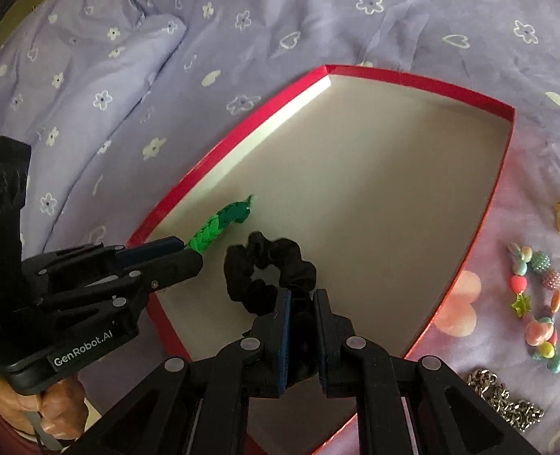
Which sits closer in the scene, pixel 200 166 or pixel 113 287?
pixel 113 287

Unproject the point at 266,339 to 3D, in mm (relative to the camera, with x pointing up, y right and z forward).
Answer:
(-41, -6, 84)

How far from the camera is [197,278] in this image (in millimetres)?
175

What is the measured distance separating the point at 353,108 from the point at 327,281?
0.168 m

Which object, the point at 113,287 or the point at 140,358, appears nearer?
the point at 113,287

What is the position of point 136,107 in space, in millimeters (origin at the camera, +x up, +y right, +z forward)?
(274, -336, 455)

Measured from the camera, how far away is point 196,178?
0.706ft

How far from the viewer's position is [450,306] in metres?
0.101

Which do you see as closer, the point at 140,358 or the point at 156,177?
the point at 140,358

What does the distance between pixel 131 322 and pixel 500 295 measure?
0.184 metres

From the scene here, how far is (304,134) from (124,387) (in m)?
0.269

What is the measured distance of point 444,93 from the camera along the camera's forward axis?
161 mm

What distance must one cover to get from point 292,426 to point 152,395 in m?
0.080

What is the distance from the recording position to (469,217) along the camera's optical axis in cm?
11.7

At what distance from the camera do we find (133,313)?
96 millimetres

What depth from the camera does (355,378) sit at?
65 mm

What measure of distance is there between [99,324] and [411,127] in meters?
0.237

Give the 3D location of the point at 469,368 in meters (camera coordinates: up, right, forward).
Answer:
(-0.069, 0.091, 0.080)

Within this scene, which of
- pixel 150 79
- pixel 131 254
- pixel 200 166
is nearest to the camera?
pixel 131 254

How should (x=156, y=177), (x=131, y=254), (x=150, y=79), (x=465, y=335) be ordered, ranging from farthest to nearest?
1. (x=150, y=79)
2. (x=156, y=177)
3. (x=131, y=254)
4. (x=465, y=335)

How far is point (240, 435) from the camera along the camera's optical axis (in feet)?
0.147

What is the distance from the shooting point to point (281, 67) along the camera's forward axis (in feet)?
0.949

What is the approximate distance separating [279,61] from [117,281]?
33.5 centimetres
